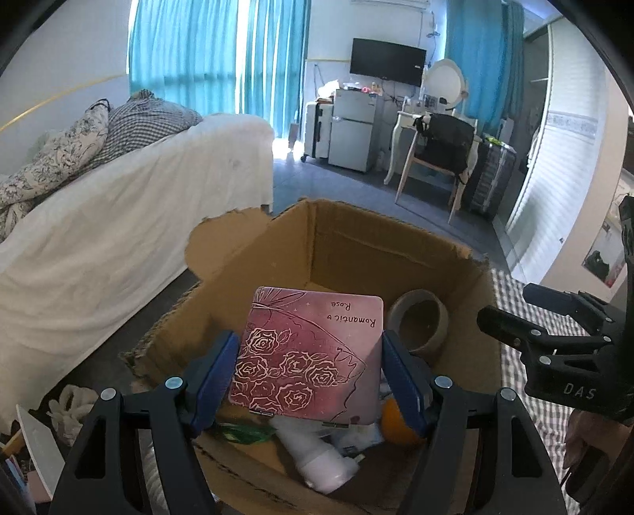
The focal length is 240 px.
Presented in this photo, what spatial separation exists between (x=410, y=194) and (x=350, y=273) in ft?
6.296

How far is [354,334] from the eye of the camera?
11.5 cm

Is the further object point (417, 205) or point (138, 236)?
point (417, 205)

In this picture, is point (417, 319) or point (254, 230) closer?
point (254, 230)

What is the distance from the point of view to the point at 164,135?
0.867 meters

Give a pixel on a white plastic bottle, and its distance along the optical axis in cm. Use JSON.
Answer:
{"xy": [317, 459], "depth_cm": 14.5}

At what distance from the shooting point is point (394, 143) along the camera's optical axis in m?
1.801

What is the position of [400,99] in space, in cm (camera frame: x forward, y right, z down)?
(185.5, 91.8, -170.1)

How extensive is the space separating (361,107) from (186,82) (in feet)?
6.223

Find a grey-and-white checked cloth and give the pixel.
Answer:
(545, 418)

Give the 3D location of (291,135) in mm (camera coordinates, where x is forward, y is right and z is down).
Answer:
(2595, -186, -1616)

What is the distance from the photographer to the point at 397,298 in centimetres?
33.3

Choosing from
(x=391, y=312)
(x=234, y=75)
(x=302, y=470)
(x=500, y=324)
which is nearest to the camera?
(x=500, y=324)

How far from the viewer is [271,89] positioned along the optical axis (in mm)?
2420

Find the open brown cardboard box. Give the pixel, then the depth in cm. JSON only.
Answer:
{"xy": [357, 245], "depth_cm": 31.7}

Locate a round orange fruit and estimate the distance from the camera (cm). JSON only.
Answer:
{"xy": [394, 422], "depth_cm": 18.8}

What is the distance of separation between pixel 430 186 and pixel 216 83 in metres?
2.747

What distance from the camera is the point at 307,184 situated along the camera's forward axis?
1.918 meters

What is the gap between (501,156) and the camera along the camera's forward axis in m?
1.387

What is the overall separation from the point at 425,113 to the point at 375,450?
2395mm

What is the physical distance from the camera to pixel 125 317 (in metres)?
0.725
